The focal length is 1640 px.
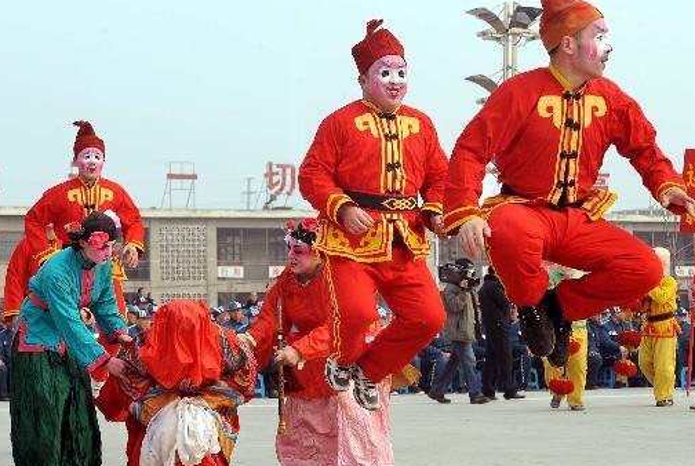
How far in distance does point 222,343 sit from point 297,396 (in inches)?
29.1

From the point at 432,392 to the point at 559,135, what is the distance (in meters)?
12.2

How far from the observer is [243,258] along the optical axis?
51601mm

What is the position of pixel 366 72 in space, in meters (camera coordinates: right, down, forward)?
(0.10, -0.89, 9.10)

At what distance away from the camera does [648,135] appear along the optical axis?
778 centimetres

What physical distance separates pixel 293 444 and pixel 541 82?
3913mm

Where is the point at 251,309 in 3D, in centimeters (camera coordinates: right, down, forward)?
(-135, 108, 2314)

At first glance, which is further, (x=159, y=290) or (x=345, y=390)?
(x=159, y=290)

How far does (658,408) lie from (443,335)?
4158 millimetres

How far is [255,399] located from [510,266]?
15.1 m

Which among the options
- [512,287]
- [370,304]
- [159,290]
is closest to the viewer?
[512,287]

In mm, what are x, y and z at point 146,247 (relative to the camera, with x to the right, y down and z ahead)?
(-5933, 428, 48634)

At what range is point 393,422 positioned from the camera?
1587cm

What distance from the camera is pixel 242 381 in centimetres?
1037

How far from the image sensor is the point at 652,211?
2048 inches

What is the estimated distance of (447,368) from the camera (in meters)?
19.5

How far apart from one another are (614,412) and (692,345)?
1.15 metres

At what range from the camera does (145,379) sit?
10183 mm

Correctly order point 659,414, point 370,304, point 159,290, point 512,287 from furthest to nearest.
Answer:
point 159,290
point 659,414
point 370,304
point 512,287

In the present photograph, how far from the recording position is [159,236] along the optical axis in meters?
49.6

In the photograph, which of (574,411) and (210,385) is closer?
(210,385)

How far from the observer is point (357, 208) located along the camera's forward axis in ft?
28.1
